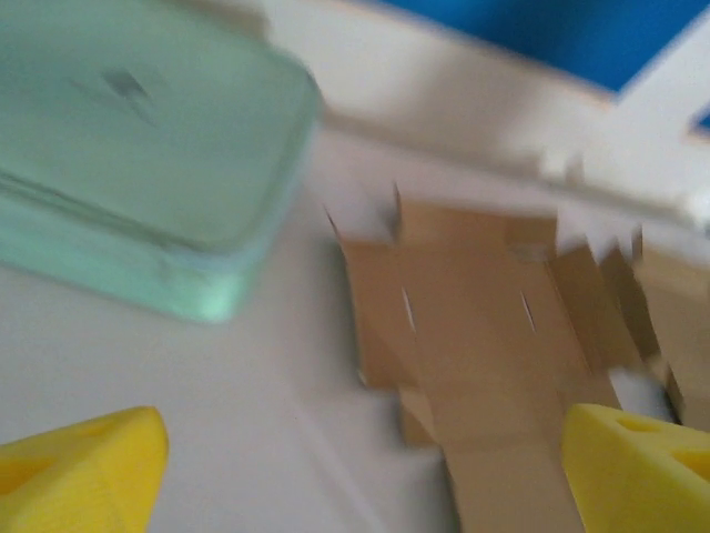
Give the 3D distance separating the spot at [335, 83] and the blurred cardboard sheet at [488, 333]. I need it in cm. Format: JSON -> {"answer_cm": 31.5}
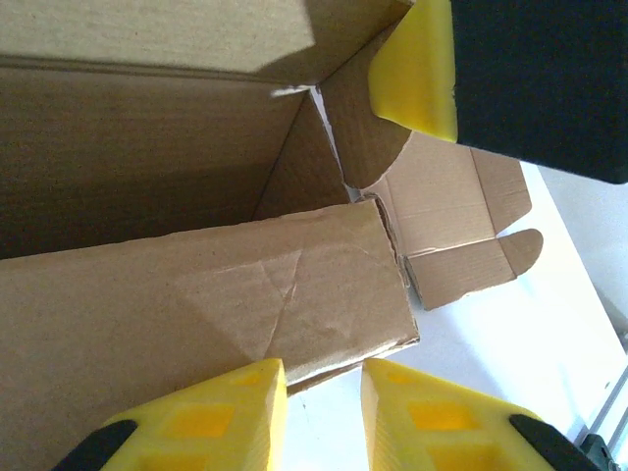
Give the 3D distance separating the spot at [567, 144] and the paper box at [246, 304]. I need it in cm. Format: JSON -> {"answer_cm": 7.6}
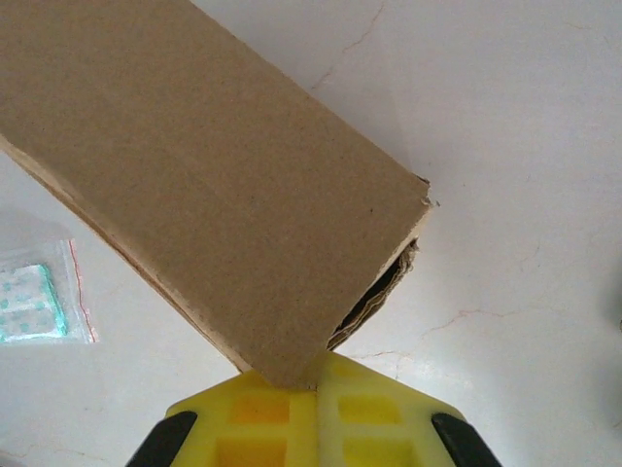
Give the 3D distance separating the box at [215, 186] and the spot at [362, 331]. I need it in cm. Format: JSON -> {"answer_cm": 19.7}
